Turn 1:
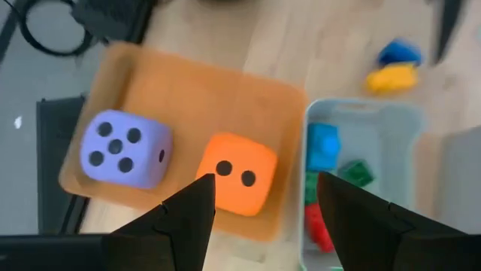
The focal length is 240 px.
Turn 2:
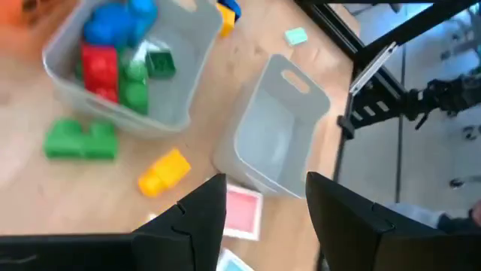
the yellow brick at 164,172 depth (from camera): 28.0 cm.
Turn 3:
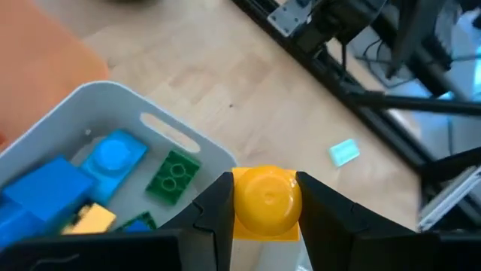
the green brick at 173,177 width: 2.9 cm.
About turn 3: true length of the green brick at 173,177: 4.7 cm.
